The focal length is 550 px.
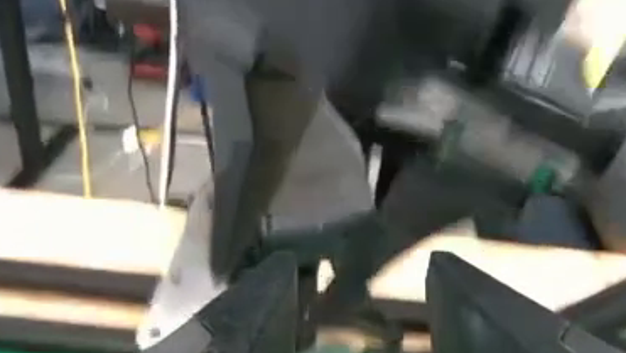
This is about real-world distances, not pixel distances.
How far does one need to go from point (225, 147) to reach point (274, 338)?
9.4cm

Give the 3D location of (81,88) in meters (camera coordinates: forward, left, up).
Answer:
(2.371, 1.017, 0.385)

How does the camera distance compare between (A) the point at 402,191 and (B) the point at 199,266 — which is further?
(B) the point at 199,266

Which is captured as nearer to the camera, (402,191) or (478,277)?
(478,277)

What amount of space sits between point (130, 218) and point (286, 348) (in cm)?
42.9

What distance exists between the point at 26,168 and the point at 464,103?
202.9 centimetres

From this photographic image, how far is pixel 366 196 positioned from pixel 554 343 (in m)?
0.236

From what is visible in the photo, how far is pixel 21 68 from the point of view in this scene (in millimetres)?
1803

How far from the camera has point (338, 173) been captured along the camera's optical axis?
11.66 inches

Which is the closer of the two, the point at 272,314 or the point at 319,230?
the point at 272,314

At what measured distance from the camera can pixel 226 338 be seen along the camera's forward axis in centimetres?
6.8

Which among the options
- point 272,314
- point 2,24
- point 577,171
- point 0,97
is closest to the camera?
point 272,314

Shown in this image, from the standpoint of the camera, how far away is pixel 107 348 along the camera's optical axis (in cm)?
35.1

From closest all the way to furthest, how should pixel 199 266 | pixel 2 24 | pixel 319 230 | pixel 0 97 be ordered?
pixel 319 230
pixel 199 266
pixel 2 24
pixel 0 97

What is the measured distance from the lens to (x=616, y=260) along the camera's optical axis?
507mm

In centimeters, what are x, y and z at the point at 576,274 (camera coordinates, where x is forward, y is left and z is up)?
(48.0, -22.9, -8.6)

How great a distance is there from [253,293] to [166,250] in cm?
38.7

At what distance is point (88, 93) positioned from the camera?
7.743 feet

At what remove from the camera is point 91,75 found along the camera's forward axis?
8.296 feet

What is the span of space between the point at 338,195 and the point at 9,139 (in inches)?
81.32

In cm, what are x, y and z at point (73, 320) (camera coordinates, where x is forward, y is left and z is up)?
(37.6, 16.8, -10.0)

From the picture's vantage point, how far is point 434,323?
0.334ft

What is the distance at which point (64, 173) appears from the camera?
1.897 meters
